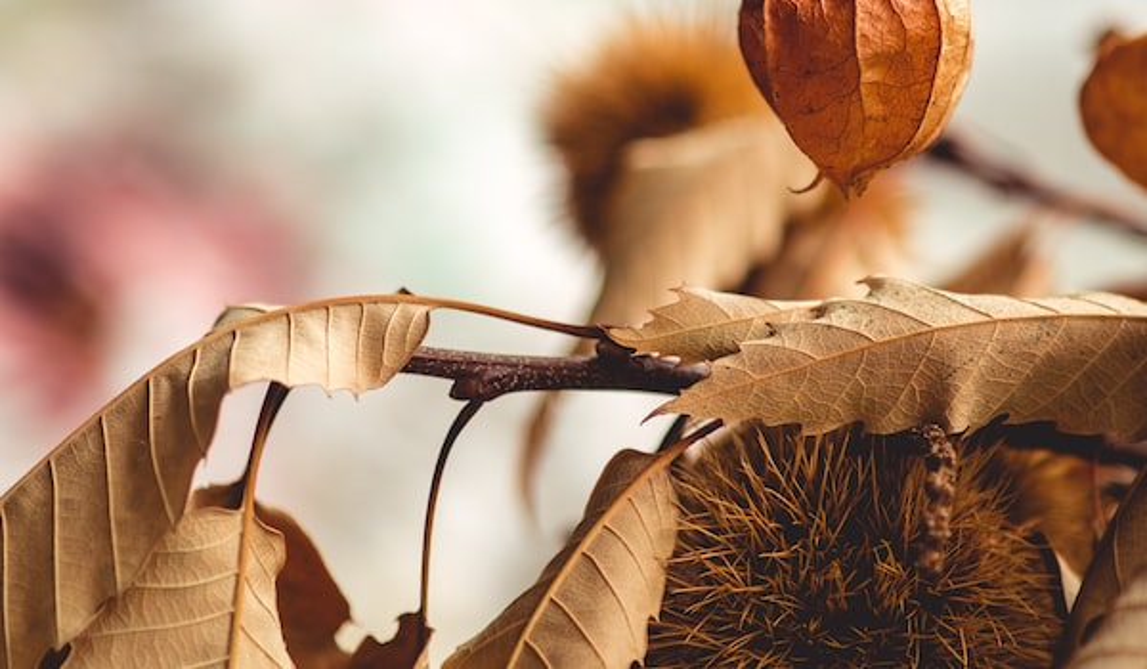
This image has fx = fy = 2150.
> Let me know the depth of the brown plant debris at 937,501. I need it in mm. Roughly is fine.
322 millimetres
